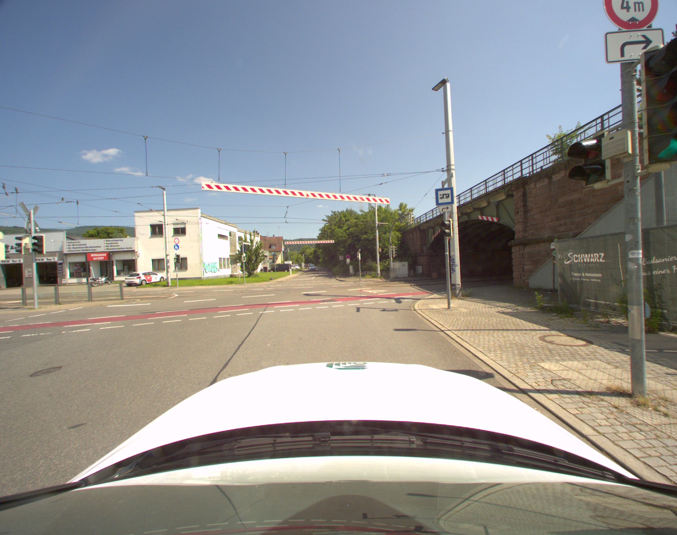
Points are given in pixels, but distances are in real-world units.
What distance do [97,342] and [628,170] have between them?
9.40 m

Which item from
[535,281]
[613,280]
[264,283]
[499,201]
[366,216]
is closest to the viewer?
[613,280]

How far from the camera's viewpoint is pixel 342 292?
48.0 ft

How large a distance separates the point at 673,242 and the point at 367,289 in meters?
12.6

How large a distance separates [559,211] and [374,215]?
2494 centimetres

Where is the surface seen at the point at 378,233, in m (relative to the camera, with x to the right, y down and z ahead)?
(4.34, -3.95, 30.93)

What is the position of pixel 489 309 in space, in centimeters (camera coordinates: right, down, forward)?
(458, 136, 794)

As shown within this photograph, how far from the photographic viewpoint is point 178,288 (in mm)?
23897

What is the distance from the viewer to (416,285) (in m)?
17.9

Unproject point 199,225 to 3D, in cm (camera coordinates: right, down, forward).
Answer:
(-1628, -452, 2868)

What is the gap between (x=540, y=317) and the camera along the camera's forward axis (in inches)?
255

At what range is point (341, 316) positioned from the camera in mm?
8033

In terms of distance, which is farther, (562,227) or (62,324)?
(562,227)

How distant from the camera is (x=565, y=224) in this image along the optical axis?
11083 mm

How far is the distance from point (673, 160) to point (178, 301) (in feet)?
53.1

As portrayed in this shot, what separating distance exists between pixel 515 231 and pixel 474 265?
17971 millimetres

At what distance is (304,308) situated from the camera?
9.73 m

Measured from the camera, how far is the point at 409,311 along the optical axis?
8.74 meters

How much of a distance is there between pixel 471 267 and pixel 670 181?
23.8 m

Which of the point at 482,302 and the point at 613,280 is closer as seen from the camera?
the point at 613,280

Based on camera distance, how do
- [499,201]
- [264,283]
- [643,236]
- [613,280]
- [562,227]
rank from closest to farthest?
[643,236]
[613,280]
[562,227]
[499,201]
[264,283]

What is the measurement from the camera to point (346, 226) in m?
42.9

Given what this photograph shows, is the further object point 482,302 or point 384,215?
point 384,215
